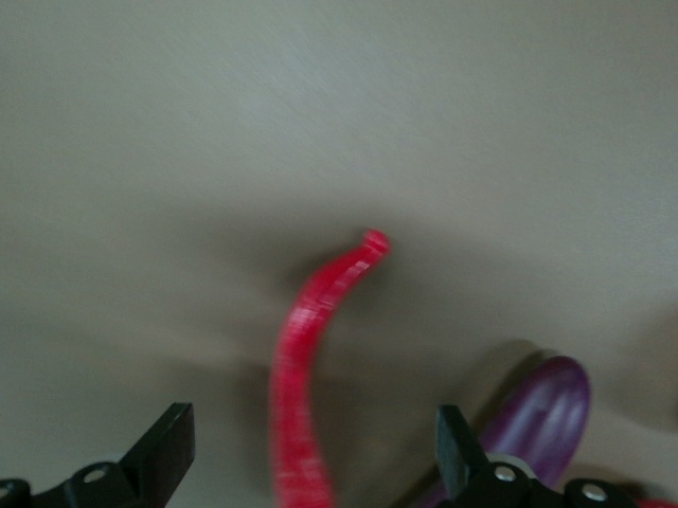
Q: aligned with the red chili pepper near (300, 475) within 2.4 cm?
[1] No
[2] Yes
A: [1]
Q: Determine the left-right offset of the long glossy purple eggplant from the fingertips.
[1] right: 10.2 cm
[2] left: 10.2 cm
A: [1]
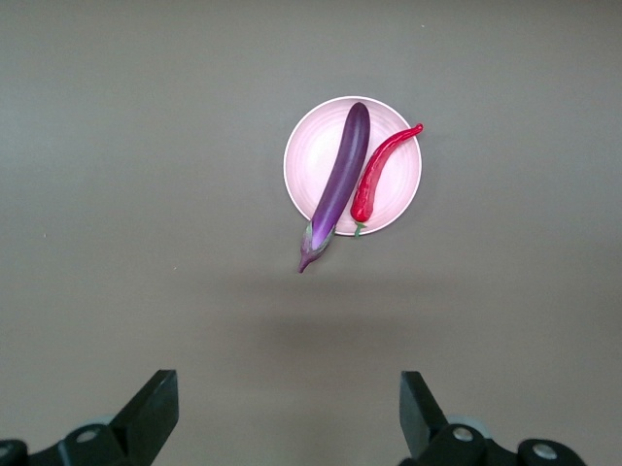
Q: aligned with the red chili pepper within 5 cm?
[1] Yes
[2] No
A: [2]
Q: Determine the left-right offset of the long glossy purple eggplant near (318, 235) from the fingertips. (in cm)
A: right: 1.6 cm
